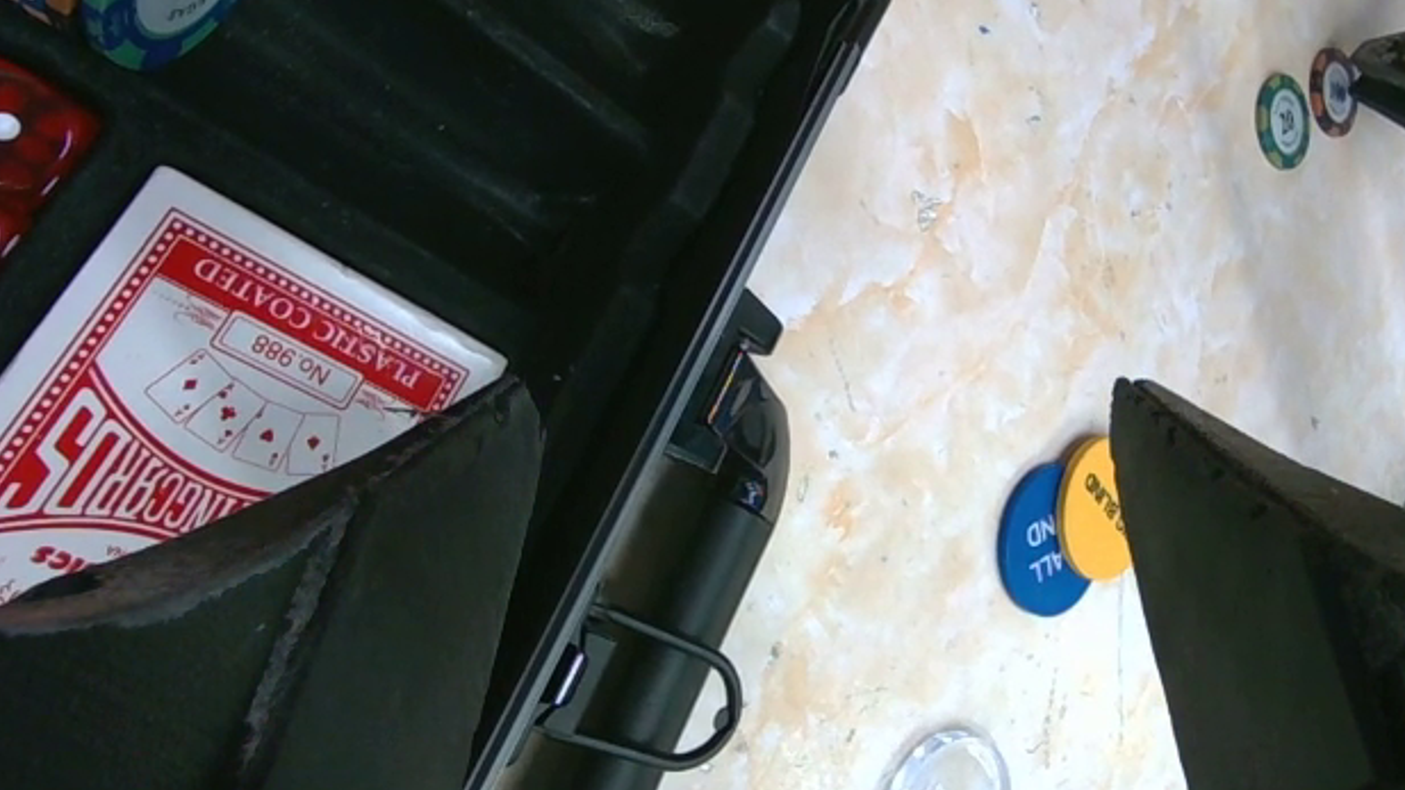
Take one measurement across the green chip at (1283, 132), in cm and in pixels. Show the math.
True span ≈ 4.1 cm
Endpoints: (1283, 73), (1283, 169)
Apparent span = 169 - 73 = 96 px
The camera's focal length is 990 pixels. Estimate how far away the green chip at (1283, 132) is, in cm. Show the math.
Distance from the camera = focal length × true span / apparent span = 990 × 4.1 / 96 = 42.3 cm
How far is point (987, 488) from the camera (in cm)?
30.3
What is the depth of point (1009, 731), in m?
0.31
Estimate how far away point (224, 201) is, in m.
0.16
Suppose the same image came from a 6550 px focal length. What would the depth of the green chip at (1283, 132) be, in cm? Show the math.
Distance from the camera = focal length × true span / apparent span = 6550 × 4.1 / 96 = 279.7 cm
